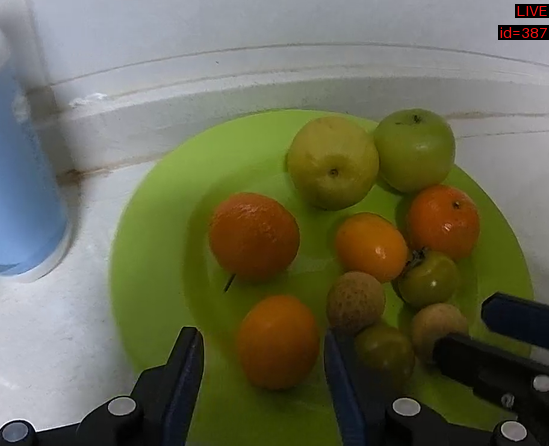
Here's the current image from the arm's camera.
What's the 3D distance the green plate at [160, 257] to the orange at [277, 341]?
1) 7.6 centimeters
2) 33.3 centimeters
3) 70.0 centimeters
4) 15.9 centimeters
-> 1)
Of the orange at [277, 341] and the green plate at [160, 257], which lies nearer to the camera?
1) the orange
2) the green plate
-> 1)
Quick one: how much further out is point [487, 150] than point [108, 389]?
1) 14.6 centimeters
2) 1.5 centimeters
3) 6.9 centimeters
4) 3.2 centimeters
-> 1)
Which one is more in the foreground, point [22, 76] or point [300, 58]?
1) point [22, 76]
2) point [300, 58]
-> 1)
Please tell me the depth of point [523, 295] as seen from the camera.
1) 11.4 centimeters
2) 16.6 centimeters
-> 2)
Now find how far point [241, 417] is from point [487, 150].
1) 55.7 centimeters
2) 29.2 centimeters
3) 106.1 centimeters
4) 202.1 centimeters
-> 2)
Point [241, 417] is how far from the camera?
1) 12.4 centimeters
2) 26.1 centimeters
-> 1)
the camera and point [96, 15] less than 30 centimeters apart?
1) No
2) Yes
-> 2)
